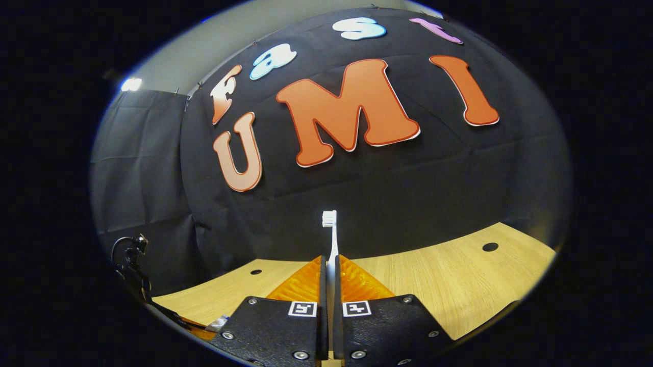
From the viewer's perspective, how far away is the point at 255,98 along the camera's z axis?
1.460ft

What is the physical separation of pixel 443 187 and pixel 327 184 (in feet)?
1.045

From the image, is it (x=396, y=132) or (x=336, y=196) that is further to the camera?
(x=336, y=196)

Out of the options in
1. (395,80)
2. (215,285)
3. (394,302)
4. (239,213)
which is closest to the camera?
(394,302)

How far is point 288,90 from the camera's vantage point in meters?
0.401

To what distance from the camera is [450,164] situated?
0.328 m

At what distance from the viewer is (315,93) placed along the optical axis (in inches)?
15.00

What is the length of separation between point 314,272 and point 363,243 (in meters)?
0.386

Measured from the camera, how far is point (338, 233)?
0.479 metres

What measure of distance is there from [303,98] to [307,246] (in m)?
0.537

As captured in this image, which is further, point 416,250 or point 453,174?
point 416,250

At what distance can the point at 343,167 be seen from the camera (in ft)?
1.392

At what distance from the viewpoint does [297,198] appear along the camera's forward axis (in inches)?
19.44

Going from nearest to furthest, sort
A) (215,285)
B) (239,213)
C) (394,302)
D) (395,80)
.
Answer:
(394,302) < (395,80) < (215,285) < (239,213)

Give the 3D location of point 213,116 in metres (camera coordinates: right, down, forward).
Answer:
(-0.523, -0.373, 0.537)

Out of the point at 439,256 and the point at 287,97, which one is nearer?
the point at 439,256

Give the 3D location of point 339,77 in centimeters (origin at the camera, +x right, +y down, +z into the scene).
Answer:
(3.1, -34.4, 34.9)

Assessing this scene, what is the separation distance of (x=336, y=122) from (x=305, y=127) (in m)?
0.088

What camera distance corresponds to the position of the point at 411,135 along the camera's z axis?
0.342 metres

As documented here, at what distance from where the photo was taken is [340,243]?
48.5 centimetres

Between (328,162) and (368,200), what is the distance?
155 mm

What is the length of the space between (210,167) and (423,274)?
2.894 feet

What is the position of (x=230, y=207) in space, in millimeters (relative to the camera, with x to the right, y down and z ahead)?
(-424, 92, 614)
